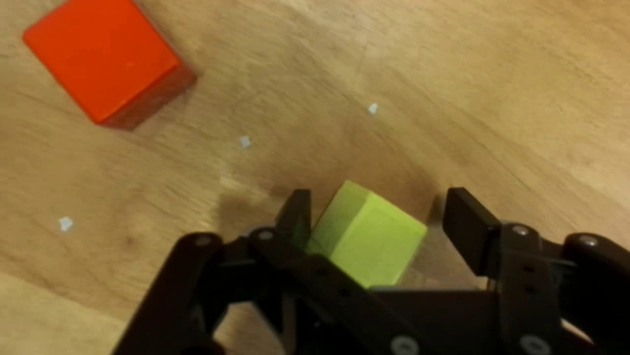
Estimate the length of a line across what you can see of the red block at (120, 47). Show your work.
Actual span ≈ 4.0 cm
Edge pixels: (68, 93), (150, 21)
Span in pixels = sqrt((150 - 68)^2 + (93 - 21)^2) = 109 px
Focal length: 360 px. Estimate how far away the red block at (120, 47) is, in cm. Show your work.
Distance = focal length * actual span / span in pixels = 360 * 4.0 / 109 = 13.2 cm
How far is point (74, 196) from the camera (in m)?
0.159
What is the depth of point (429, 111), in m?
0.175
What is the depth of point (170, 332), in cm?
7.8
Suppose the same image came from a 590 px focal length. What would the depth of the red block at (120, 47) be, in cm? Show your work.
Distance = focal length * actual span / span in pixels = 590 * 4.0 / 109 = 21.7 cm
